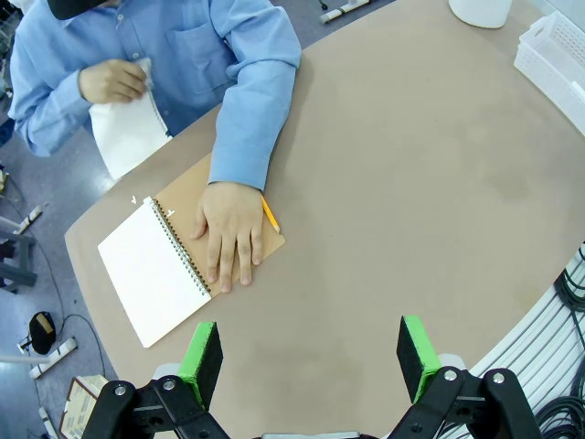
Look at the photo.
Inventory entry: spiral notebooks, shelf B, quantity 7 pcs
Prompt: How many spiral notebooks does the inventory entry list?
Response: The entry lists 7 pcs of spiral notebooks.

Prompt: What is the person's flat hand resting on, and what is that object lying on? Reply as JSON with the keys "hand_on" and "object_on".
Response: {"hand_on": "open spiral notebook", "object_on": "table"}

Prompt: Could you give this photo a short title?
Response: Robot gripper facing a tabletop

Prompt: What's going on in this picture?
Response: A person in a blue shirt rests one hand on an open spiral notebook on a table and holds white paper in the other, while a gripper with green-tipped jaws points toward the table.

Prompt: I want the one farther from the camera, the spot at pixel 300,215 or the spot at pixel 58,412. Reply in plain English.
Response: That would be the spot at pixel 58,412.

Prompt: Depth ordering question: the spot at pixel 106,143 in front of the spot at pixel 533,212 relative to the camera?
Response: no

